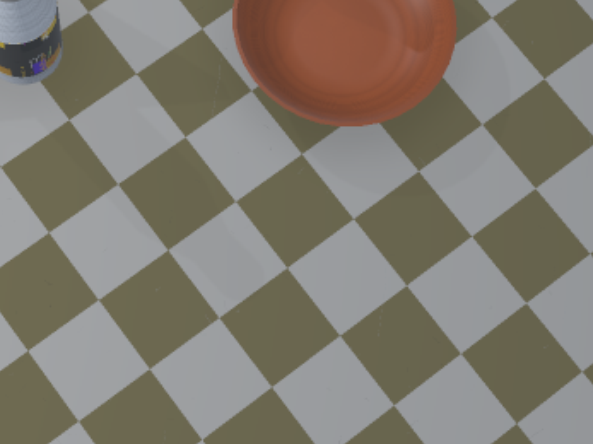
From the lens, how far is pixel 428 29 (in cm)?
110.5

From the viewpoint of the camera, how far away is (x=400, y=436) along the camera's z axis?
1.046 meters

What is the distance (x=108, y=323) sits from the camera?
3.434ft

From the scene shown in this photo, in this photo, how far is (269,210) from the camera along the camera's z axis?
1077mm

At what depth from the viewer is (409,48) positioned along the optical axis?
1.109 m

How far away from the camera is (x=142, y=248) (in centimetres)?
106.2
